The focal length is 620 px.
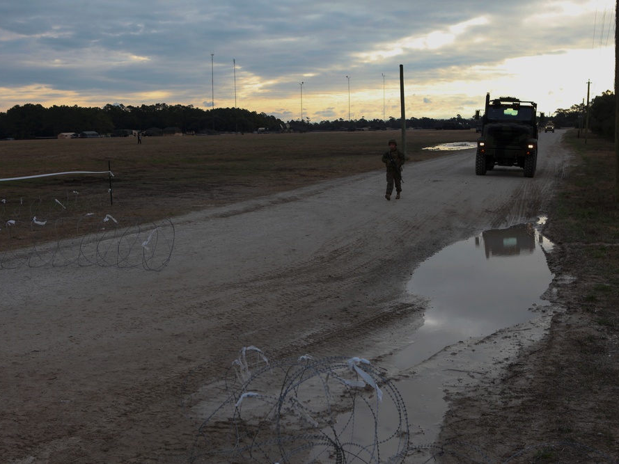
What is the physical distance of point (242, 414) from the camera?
5.05 meters

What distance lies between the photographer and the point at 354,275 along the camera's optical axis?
9621 millimetres

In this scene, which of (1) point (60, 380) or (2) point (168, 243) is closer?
(1) point (60, 380)

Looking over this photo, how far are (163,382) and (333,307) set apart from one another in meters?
2.93

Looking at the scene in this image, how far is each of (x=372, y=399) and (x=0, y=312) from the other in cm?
487

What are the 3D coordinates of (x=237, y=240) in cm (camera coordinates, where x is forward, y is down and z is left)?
(1214, 16, 143)

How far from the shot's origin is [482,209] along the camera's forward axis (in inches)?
679

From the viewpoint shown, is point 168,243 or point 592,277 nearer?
point 592,277

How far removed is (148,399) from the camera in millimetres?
5222

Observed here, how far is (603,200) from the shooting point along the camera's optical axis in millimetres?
18118

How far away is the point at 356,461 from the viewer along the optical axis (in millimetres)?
4435

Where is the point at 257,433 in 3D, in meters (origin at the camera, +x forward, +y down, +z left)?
(4.72, 1.55, 0.40)

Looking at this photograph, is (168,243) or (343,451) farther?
(168,243)

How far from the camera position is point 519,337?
705 cm

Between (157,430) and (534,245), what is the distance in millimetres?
9830

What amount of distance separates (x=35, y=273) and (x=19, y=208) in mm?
9413

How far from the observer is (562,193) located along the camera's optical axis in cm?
2049

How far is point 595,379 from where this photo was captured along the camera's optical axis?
5638 mm

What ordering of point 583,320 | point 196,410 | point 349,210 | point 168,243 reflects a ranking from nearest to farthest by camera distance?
1. point 196,410
2. point 583,320
3. point 168,243
4. point 349,210

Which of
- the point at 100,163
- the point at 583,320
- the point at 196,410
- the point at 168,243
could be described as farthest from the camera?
the point at 100,163

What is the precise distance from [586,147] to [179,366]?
5330cm

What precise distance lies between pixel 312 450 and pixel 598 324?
13.8 ft

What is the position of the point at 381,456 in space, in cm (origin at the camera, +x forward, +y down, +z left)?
(456, 166, -53)
